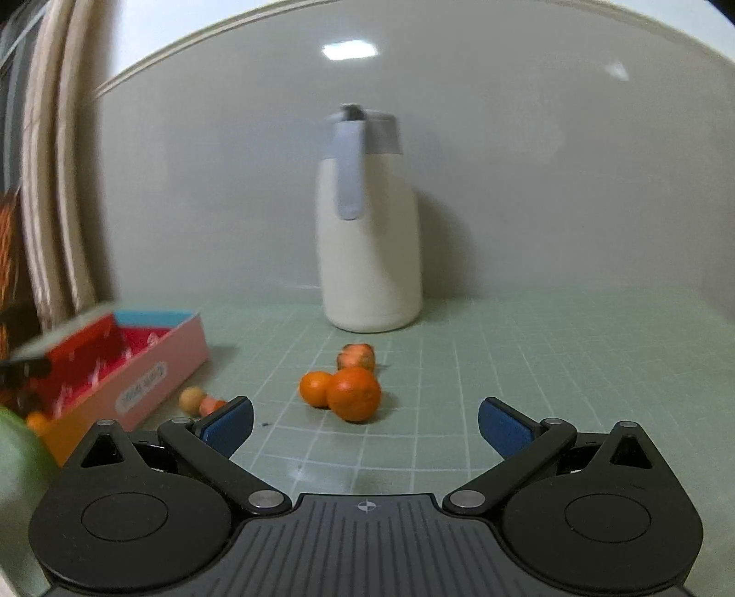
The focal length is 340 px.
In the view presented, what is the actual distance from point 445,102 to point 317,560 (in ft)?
1.79

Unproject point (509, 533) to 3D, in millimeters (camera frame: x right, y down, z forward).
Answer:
(24, 36, 45)

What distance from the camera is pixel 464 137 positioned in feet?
1.47

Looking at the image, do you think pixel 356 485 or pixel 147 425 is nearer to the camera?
pixel 356 485

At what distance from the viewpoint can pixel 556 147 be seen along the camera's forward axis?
1.374 ft

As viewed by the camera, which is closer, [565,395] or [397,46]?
[565,395]

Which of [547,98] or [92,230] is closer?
[547,98]

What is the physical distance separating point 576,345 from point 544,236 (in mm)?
210

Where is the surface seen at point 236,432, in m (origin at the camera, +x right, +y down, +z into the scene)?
(-0.045, 0.040, 0.110)

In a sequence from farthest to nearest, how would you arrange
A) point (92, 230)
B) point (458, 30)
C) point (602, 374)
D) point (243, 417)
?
1. point (92, 230)
2. point (458, 30)
3. point (602, 374)
4. point (243, 417)

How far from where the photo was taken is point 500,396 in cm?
27.3

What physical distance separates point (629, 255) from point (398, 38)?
0.52 meters

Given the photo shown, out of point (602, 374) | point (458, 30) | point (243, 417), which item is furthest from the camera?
point (458, 30)

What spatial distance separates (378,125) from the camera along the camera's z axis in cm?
34.0

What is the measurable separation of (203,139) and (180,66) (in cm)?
19.4

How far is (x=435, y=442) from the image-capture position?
0.23 meters

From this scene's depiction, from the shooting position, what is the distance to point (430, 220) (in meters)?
0.50

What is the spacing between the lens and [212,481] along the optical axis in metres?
0.06

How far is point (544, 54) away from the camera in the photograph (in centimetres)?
36.4

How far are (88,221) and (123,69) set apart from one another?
39.3 cm

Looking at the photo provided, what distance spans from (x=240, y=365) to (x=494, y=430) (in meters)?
0.31

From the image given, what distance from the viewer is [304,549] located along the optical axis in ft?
0.14

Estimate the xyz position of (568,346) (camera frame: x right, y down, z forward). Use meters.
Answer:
(0.232, 0.032, 0.341)
